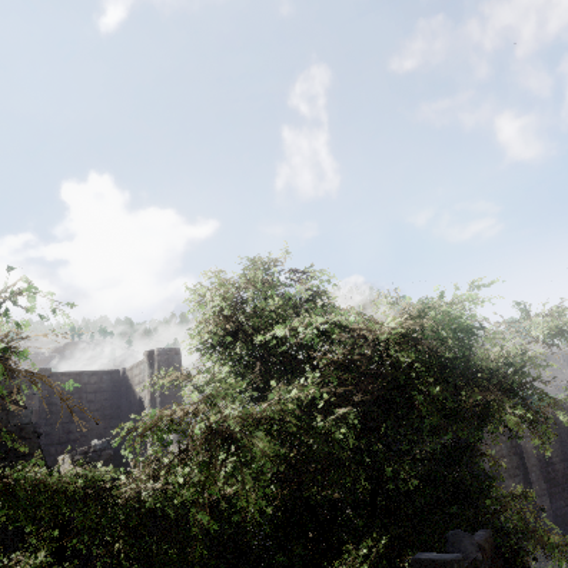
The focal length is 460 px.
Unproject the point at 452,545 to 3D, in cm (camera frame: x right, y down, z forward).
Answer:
(310, 471, 856)

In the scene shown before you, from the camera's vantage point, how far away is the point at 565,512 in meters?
34.7

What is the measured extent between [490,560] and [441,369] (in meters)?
3.45

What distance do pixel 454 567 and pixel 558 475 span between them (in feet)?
115

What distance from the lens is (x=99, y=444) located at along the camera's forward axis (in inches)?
643

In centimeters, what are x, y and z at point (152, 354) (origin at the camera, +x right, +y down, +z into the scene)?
(-646, 340, 2363)

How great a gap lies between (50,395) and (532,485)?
32879 mm

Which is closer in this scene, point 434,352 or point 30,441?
point 434,352

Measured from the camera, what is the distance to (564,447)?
36.6m

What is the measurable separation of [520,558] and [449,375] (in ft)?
12.0

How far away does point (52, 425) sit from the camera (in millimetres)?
24465

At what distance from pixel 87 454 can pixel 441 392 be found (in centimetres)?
1219

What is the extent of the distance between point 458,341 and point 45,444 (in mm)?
22087

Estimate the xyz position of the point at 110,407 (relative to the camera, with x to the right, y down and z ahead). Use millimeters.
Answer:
(-9359, 6624, 26357)

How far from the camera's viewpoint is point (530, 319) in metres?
12.9

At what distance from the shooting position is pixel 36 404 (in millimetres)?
23809

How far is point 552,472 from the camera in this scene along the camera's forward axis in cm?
3543

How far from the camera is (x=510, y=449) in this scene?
3464cm

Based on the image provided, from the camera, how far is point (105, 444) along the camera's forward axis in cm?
1644
